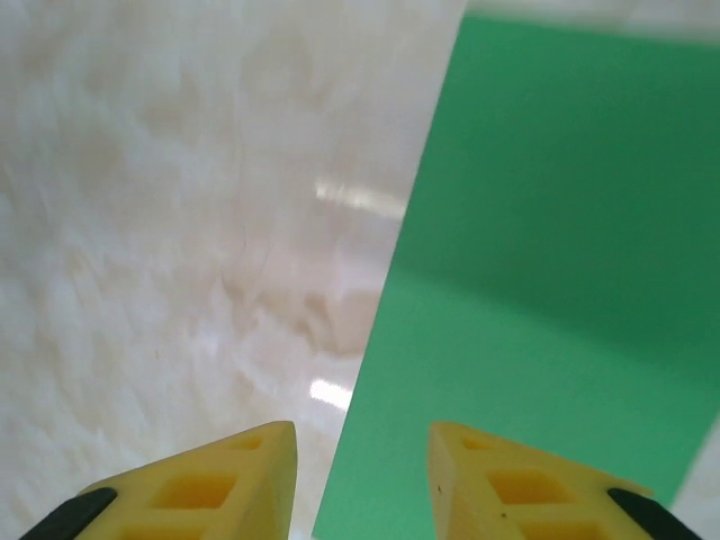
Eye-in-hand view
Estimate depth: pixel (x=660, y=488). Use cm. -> 12.0 cm
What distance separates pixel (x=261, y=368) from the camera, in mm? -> 170 mm
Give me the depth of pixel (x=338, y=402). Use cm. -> 15.8 cm
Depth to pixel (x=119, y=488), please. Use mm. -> 64 mm
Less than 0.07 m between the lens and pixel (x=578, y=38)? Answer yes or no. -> no
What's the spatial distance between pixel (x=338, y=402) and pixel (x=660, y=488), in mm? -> 99 mm
